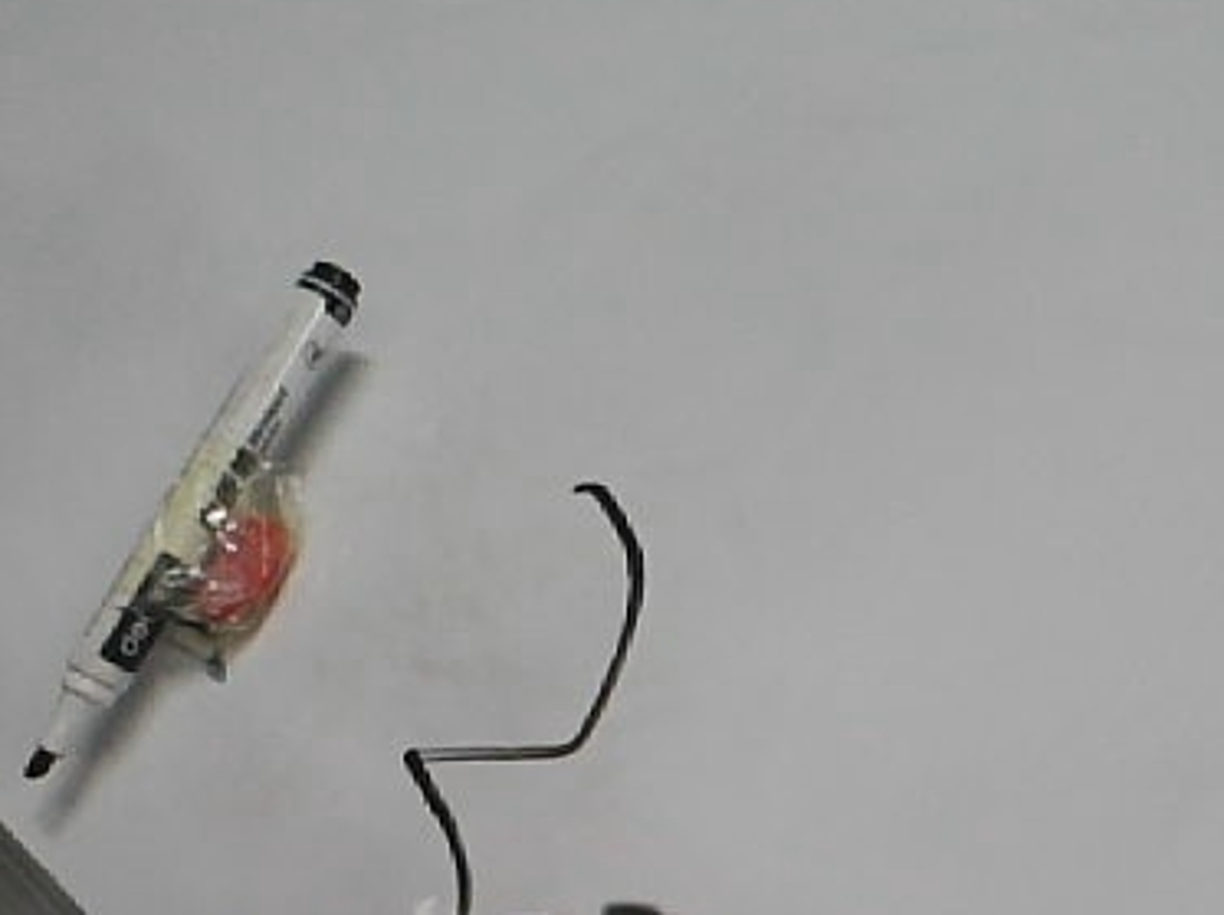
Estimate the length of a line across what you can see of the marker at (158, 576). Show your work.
Physical size: about 13.9 cm
Edges: (41, 777), (340, 268)
Size in the image = sqrt((340 - 41)^2 + (777 - 268)^2) = 590 px
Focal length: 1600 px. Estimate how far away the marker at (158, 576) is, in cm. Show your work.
Depth = focal length * physical size / size in the image = 1600 * 13.9 / 590 = 37.7 cm
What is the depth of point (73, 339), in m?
0.465
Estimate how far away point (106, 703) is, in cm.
36.8
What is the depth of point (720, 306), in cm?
35.3
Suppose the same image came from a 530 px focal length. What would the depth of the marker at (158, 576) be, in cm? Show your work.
Depth = focal length * physical size / size in the image = 530 * 13.9 / 590 = 12.5 cm
